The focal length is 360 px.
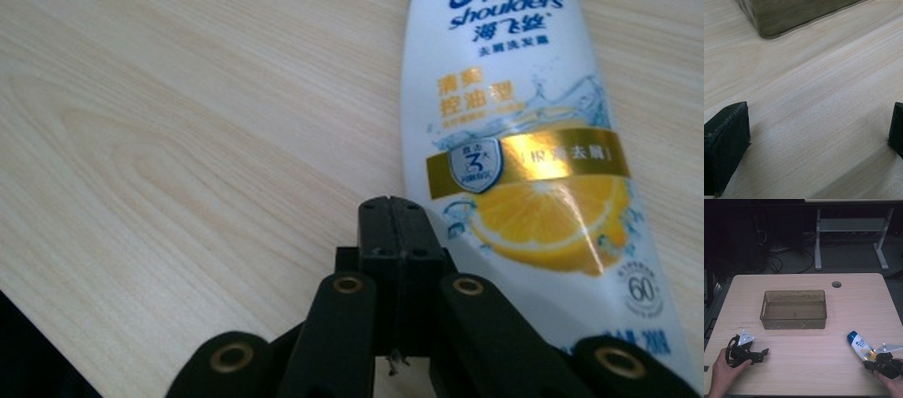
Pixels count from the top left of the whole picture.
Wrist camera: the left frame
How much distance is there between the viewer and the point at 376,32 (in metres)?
0.16

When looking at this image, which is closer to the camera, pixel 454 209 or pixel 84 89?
pixel 454 209

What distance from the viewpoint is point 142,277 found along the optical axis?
5.32 inches

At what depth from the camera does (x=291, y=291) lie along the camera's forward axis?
4.94 inches

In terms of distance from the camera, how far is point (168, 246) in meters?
0.14

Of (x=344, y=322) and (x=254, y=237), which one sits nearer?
(x=344, y=322)

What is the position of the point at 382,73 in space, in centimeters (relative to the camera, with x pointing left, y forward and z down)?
(-1.3, 14.8, -5.2)

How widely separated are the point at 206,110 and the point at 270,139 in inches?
1.35

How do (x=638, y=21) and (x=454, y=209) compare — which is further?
(x=638, y=21)

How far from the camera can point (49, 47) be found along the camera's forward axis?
0.18 meters

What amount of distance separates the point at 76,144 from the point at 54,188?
0.82 inches

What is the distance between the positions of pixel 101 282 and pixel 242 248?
5.7 centimetres

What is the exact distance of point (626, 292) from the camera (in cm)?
9.2

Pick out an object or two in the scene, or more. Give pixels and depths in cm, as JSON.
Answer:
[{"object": "bottle", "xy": [514, 156], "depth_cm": 10.6}]

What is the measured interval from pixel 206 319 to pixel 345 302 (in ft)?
0.27

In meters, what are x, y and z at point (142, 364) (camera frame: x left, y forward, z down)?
(0.073, 0.125, 0.057)

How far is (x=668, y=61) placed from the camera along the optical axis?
131 millimetres

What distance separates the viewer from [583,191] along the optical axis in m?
0.10
